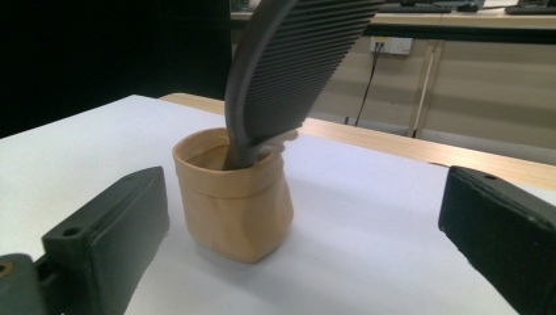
Q1. Work out how far the spot at 304,155 is from the camera's viewpoint. (Unit: cm) A rough figure will do. Leave out the unit.
A1. 34

Q2. Work out how far the spot at 21,101 is from the camera's viewpoint. (Unit: cm) A rough figure will do. Leave out the unit.
A2. 100

Q3. Work out how far the spot at 455,139 is from the camera's viewpoint. (Unit: cm) A rough figure will do. Leave out the unit.
A3. 128

Q4. Work out how far the spot at 51,93 is from the camera's viewpoint. (Unit: cm) A rough figure will do. Leave out the unit.
A4. 104

Q5. Work out how far the spot at 113,261 is from the camera's viewpoint. (Unit: cm) A rough figure will do. Leave out the unit.
A5. 6

Q6. Work out how far the spot at 239,158 is from the camera's viewpoint. (Unit: cm) A rough figure will do. Leave out the unit.
A6. 17

